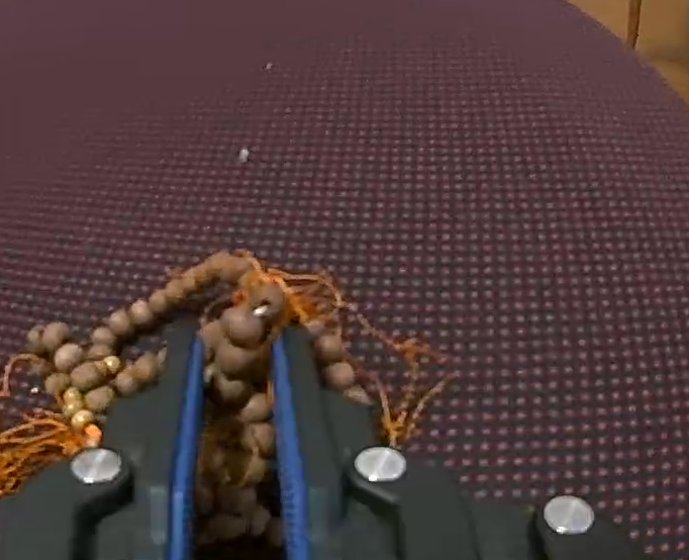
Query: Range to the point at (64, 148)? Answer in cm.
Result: The point at (64, 148) lies at roughly 22.3 centimetres from the camera.
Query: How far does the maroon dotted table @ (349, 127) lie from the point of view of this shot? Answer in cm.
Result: Along the camera's viewing axis, the maroon dotted table @ (349, 127) is 22.3 centimetres out.
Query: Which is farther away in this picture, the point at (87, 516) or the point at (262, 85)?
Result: Between the point at (262, 85) and the point at (87, 516), the one that lies farther from the camera is the point at (262, 85).
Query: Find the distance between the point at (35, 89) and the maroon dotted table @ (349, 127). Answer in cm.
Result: The maroon dotted table @ (349, 127) lies at a distance from the point at (35, 89) of about 14.7 centimetres.
